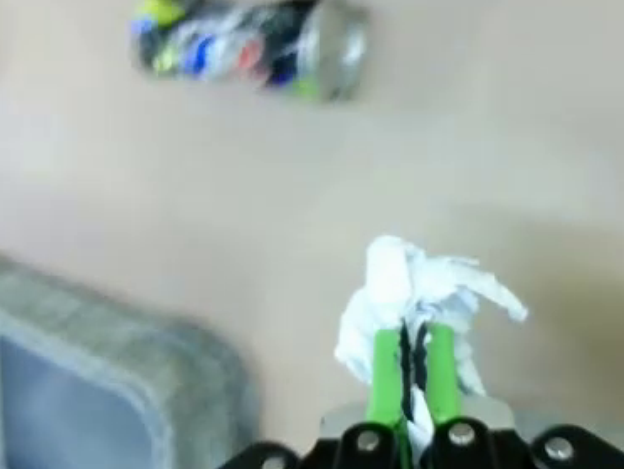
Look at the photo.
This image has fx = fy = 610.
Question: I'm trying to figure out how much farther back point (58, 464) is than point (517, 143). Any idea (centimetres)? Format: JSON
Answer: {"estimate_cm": 16.3}

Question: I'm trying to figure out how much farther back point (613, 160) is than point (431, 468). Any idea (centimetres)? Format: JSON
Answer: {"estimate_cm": 13.8}

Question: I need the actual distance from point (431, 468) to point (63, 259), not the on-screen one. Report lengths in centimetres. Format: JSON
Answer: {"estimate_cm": 36.1}

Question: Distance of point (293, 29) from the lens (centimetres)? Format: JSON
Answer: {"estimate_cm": 25.8}

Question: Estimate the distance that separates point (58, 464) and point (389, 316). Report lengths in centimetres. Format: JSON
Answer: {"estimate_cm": 39.1}

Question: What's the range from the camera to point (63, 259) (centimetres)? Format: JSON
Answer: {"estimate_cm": 41.0}

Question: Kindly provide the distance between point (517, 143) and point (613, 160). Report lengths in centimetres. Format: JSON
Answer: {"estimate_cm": 4.4}

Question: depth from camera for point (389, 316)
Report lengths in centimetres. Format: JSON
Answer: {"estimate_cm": 14.3}

